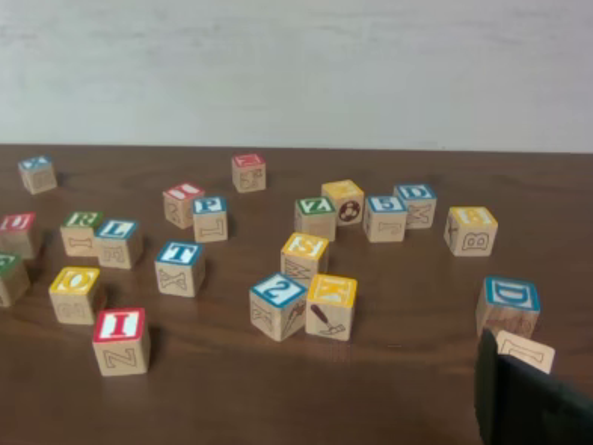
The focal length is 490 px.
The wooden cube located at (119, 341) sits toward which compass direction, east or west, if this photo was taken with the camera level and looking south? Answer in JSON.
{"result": "east"}

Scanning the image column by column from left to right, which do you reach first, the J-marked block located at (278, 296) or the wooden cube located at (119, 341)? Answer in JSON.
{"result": "the wooden cube"}

